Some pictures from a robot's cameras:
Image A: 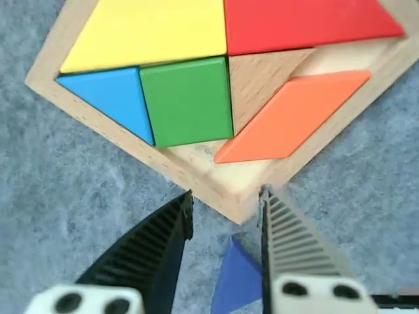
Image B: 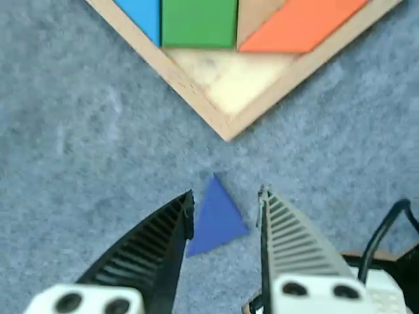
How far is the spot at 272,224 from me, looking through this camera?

I'd estimate 10.2 centimeters.

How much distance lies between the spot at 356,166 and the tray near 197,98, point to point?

Roughly 10.2 centimeters in a straight line.

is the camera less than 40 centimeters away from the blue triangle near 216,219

Yes

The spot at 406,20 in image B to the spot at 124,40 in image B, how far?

The distance is about 14.4 centimeters.

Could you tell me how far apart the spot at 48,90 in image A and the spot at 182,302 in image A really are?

About 15.0 centimeters, straight-line.

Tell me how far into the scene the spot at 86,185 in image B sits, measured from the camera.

Estimated at 18.9 centimeters.

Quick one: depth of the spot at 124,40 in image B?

The camera is 15.7 centimeters from the spot at 124,40 in image B.

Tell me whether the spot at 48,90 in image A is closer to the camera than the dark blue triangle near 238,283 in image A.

Yes

